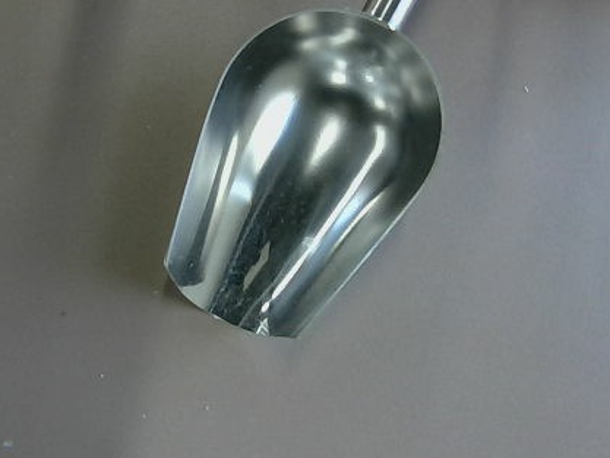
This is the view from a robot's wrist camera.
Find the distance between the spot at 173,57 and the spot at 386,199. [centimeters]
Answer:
12.0
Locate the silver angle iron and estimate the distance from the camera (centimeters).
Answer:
No silver angle iron visible.
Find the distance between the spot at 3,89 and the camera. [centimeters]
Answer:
30.3
